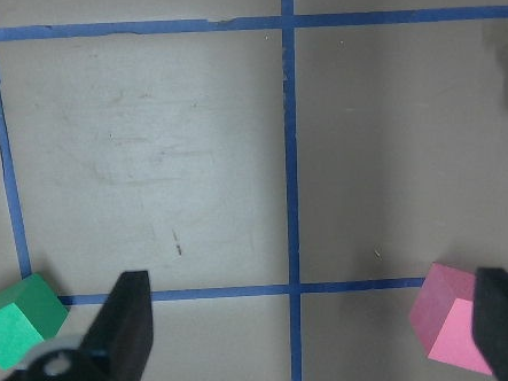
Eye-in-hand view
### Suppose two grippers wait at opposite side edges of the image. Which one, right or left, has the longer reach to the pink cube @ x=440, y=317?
Left

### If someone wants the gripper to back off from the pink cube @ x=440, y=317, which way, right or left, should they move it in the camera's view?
Left

